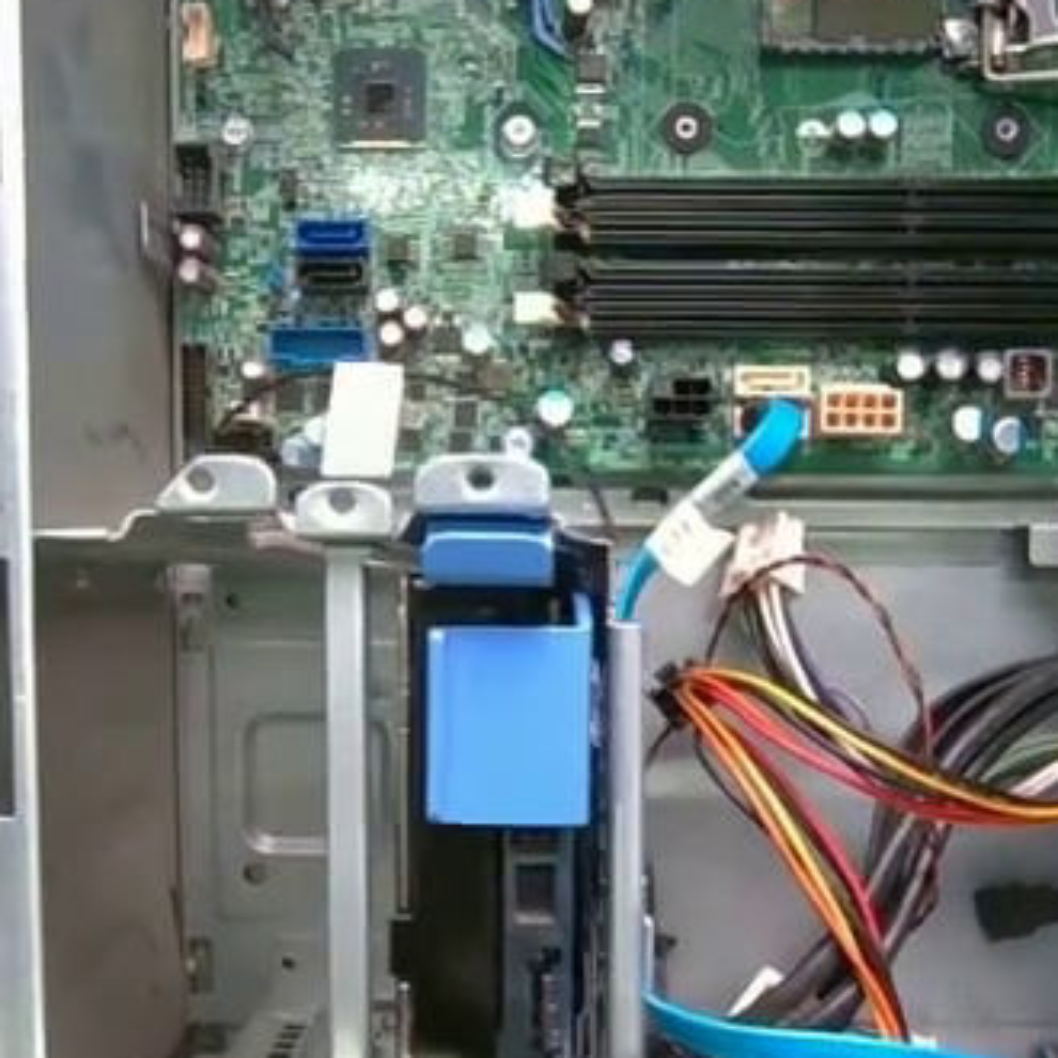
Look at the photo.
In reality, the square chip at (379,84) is 0.8 in wide.
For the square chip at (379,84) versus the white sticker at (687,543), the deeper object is the square chip.
